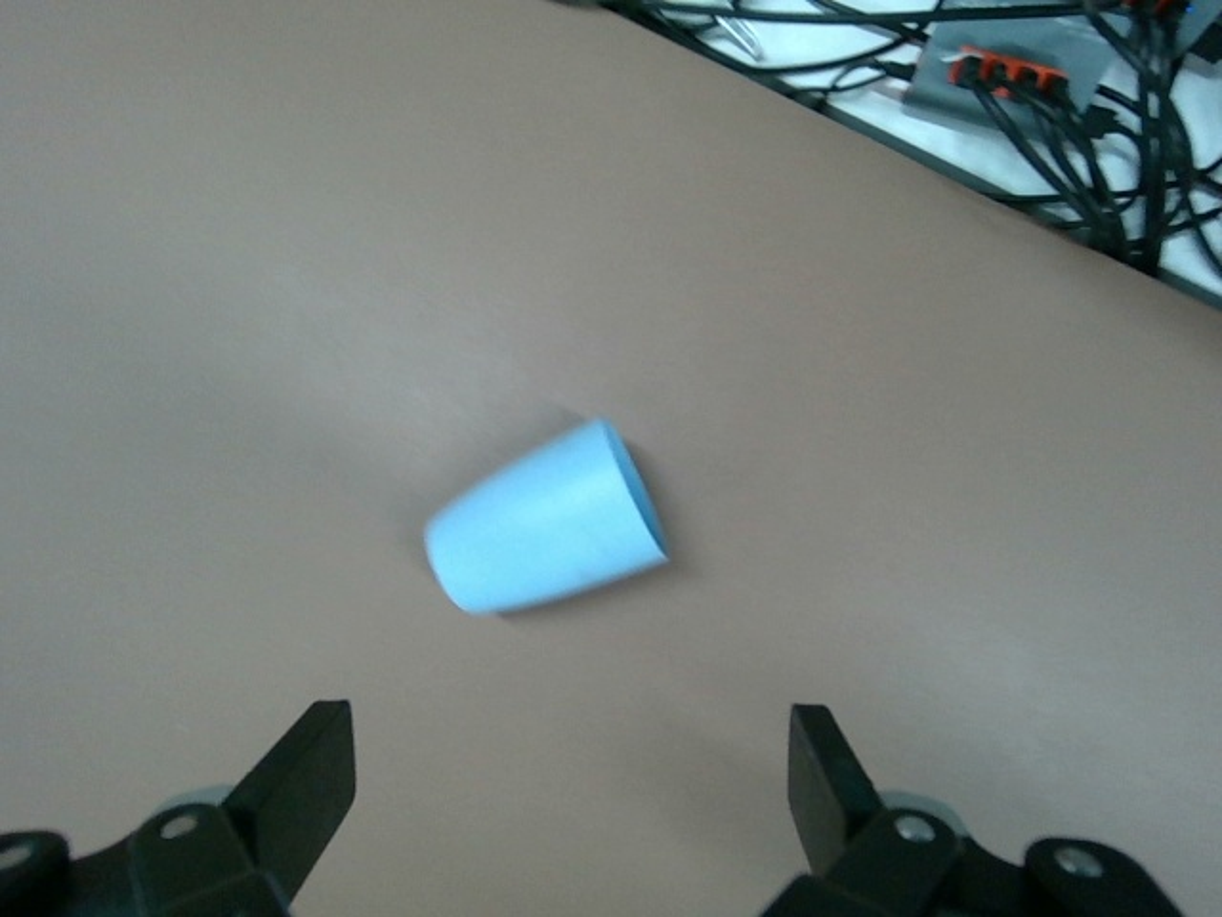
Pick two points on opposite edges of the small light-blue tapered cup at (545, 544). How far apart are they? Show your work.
Physical size ≈ 7.5 cm
Opposite edges: (511, 464), (567, 594)
Size in pixels = sqrt((567 - 511)^2 + (594 - 464)^2) = 142 px
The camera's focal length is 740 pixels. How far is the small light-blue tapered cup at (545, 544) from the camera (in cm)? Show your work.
Depth = focal length * physical size / size in pixels = 740 * 7.5 / 142 = 39.1 cm
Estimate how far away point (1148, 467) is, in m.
0.408
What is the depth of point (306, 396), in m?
0.432
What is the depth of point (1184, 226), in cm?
40.2
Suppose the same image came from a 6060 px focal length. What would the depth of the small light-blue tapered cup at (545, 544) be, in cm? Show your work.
Depth = focal length * physical size / size in pixels = 6060 * 7.5 / 142 = 320.1 cm
